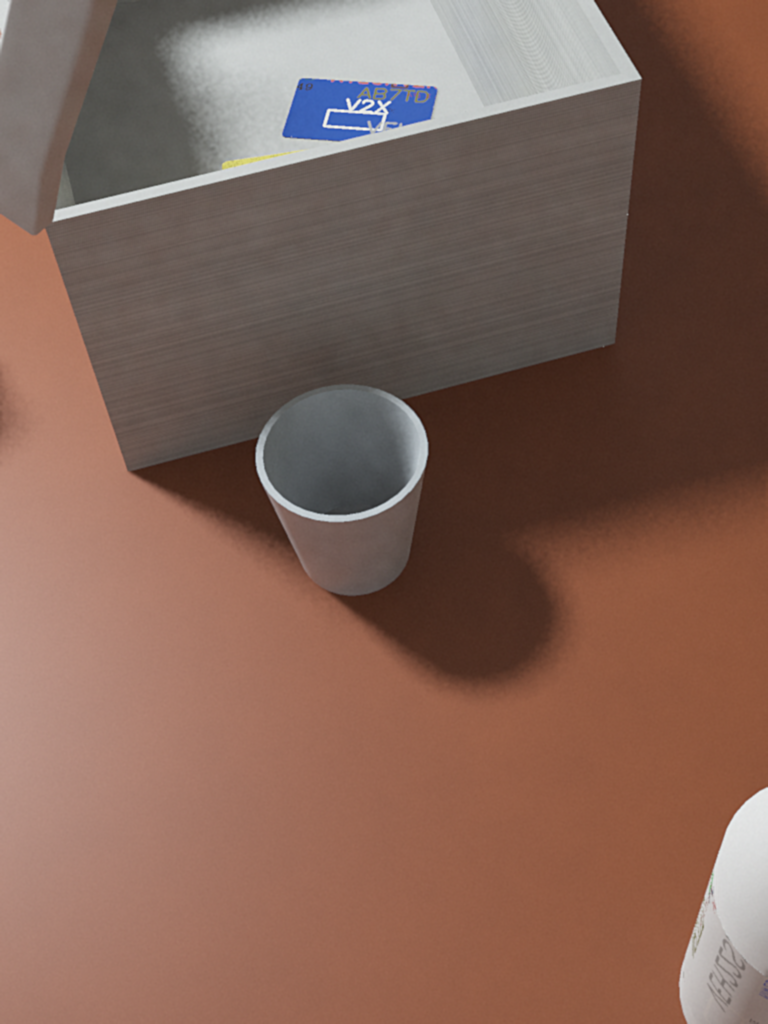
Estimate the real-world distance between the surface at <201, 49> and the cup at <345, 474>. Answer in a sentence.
The surface at <201, 49> and the cup at <345, 474> are 366 millimetres apart.

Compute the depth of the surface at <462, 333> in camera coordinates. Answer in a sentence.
The surface at <462, 333> lies at roughly 730 millimetres from the camera.

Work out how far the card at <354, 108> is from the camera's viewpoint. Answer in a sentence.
The camera is separated from the card at <354, 108> by 884 millimetres.

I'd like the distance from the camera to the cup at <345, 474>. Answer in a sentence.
The distance from the camera to the cup at <345, 474> comes out to 701 millimetres.

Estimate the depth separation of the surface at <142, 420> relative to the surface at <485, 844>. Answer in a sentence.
Relative to the surface at <485, 844>, the surface at <142, 420> is further back by 97 millimetres.

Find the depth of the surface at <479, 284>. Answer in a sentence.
Looking through the camera, the surface at <479, 284> is about 705 millimetres away.

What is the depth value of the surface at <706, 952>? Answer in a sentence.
The distance from the camera to the surface at <706, 952> comes out to 512 millimetres.

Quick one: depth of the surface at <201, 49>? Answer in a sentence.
The surface at <201, 49> appears at a camera distance of 926 millimetres.

